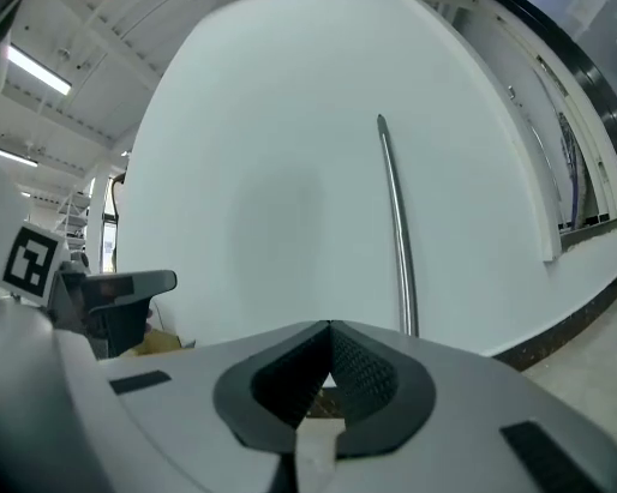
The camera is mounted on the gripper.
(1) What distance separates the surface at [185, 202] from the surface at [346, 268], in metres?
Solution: 0.505
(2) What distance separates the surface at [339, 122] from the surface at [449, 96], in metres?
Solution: 0.347
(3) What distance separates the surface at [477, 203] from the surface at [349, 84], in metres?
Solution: 0.469
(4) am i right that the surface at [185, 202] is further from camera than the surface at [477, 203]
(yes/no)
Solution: Yes
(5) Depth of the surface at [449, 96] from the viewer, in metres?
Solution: 0.315
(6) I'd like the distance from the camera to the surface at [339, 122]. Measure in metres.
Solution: 0.387
